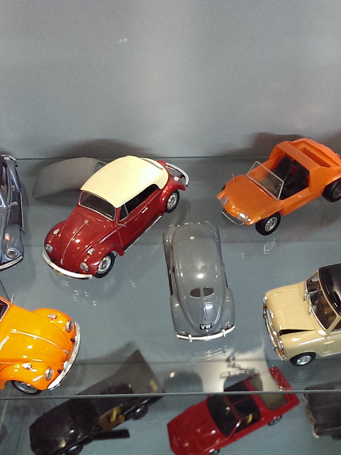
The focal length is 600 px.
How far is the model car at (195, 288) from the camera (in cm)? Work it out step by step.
Opposite edges: (192, 222), (209, 340)
Actual size ≈ 13.7 cm
Size in the image = sqrt((209 - 192)^2 + (340 - 222)^2) = 119 px
Distance = focal length * actual size / size in the image = 600 * 13.7 / 119 = 69.1 cm
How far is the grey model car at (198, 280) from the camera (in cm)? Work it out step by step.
Opposite edges: (189, 222), (208, 340)
Actual size ≈ 13.8 cm
Size in the image = sqrt((208 - 189)^2 + (340 - 222)^2) = 120 px
Distance = focal length * actual size / size in the image = 600 * 13.8 / 120 = 69.0 cm
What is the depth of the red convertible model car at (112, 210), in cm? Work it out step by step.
Opposite edges: (34, 186), (187, 186)
Actual size ≈ 19.1 cm
Size in the image = 187 - 34 = 153 px
Distance = focal length * actual size / size in the image = 600 * 19.1 / 153 = 74.9 cm
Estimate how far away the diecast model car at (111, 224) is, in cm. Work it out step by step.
Opposite edges: (35, 184), (188, 184)
Actual size ≈ 19.2 cm
Size in the image = 188 - 35 = 153 px
Distance = focal length * actual size / size in the image = 600 * 19.2 / 153 = 75.3 cm
